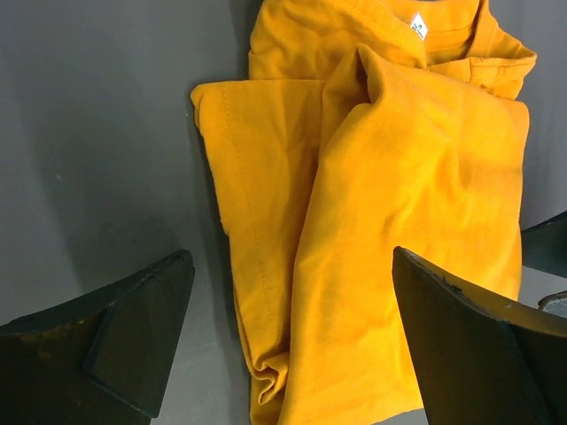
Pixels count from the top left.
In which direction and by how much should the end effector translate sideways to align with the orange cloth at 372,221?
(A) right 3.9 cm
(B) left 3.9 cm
(A)
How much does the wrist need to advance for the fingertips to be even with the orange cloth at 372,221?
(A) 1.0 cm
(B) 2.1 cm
(B)
